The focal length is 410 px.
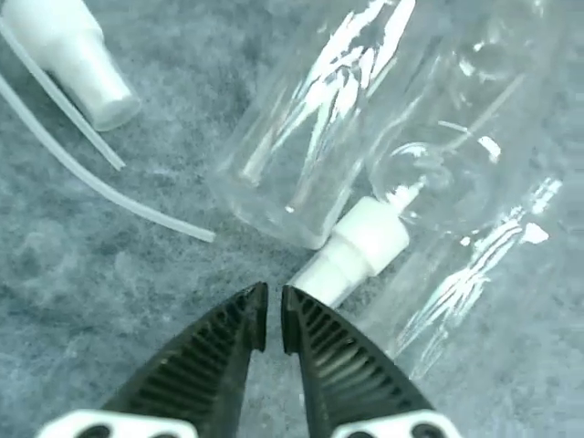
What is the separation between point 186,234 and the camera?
0.131m

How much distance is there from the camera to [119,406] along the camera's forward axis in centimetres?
7.8

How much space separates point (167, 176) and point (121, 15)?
5.7 cm

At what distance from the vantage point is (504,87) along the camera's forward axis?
0.169 m

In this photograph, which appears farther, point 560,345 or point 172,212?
point 560,345

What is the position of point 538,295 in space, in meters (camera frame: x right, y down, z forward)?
(0.090, 0.029, 0.158)

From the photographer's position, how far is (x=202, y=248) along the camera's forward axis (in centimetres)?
13.2

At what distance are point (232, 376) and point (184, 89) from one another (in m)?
0.094

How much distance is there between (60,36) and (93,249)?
0.203 feet

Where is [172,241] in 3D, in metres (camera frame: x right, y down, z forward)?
(-0.041, 0.007, 0.130)

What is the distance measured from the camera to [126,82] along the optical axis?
13.1 centimetres

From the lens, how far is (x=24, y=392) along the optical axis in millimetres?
115

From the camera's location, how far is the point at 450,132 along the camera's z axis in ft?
0.522

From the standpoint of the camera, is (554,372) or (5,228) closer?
(5,228)

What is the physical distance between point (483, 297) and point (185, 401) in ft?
0.375

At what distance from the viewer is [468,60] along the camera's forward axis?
167 millimetres

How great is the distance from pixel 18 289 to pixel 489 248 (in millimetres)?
156

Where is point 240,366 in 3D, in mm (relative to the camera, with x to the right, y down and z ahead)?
(-15, 35, 99)

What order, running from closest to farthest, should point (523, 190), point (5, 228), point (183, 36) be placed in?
point (5, 228), point (183, 36), point (523, 190)

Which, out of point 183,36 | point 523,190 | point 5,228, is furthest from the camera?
point 523,190

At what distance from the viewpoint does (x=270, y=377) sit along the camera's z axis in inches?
5.18

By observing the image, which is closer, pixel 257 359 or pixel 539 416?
pixel 257 359

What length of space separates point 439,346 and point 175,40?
140 millimetres
